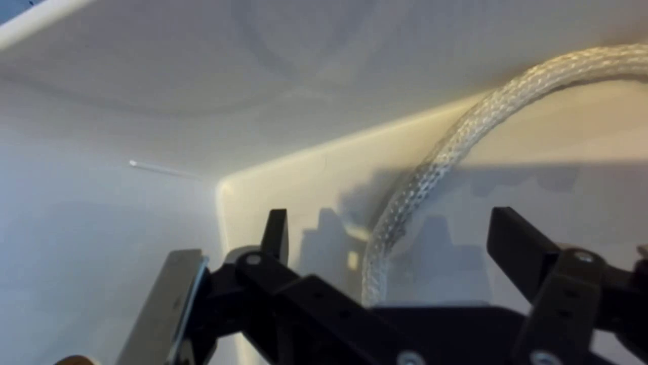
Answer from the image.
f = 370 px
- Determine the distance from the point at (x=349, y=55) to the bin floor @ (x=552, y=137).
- Around 11 centimeters, point to point.
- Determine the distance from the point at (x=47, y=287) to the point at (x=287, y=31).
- Around 14 centimeters, point to point.
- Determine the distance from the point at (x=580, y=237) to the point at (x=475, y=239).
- Around 5 centimeters, point to point.
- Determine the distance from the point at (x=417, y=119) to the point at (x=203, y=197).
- Around 14 centimeters, point to point.
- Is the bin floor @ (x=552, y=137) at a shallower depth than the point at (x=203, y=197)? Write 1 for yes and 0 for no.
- 1
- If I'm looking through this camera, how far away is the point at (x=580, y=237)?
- Depth: 18 centimeters.
